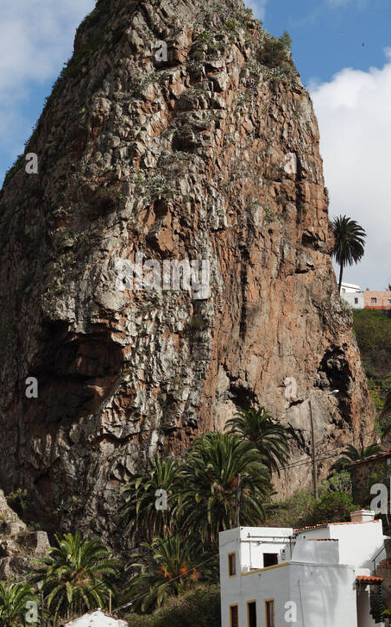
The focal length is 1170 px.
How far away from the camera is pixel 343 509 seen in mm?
60779

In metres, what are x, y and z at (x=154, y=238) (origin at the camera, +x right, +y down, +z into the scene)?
(-2.71, -5.00, 77.59)

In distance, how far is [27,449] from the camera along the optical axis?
3095 inches

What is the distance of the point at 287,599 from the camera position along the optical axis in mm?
45091

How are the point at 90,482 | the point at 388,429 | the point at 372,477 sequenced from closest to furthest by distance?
1. the point at 388,429
2. the point at 372,477
3. the point at 90,482

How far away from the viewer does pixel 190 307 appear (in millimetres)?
77210

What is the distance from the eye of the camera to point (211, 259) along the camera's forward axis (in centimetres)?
7889

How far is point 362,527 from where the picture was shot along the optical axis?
160ft

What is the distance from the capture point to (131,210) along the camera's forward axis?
77616 millimetres

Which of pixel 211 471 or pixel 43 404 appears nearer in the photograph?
pixel 211 471

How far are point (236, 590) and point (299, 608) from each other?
454 centimetres

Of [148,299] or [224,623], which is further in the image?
[148,299]

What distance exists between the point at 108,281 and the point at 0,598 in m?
22.3

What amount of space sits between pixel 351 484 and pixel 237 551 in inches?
745

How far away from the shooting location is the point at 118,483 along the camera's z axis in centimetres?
7218

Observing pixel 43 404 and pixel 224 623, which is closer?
pixel 224 623

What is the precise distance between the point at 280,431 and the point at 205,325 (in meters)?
10.4

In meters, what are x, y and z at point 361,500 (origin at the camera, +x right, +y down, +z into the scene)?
(8.56, 9.69, 60.56)

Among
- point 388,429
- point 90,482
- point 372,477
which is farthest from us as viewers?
point 90,482

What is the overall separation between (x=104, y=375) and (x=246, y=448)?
621 inches

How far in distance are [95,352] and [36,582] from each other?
17716 mm

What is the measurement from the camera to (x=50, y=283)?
259 feet

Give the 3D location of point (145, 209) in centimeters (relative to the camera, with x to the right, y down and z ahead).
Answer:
(-334, -695, 7764)
